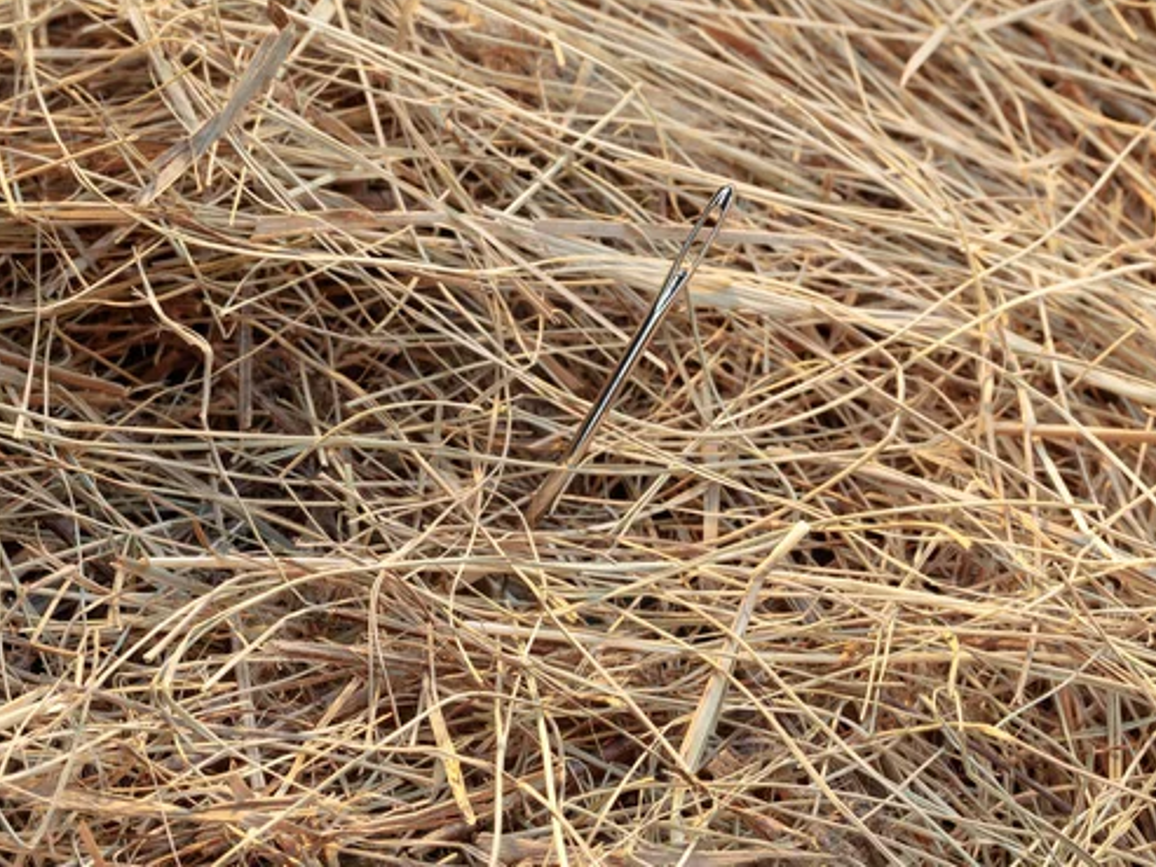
camera-to-metal needle shaft @ x=634, y=350 distance	36.3 centimetres
depth at pixel x=64, y=308	37.7 centimetres
pixel x=526, y=125 distance from viewpoint	40.3 centimetres
d(the metal needle shaft @ x=634, y=350, pixel x=64, y=308)	7.8 centimetres
camera-to-pixel x=1124, y=305 distance	41.0 centimetres
depth to pixel x=753, y=289	39.0 centimetres
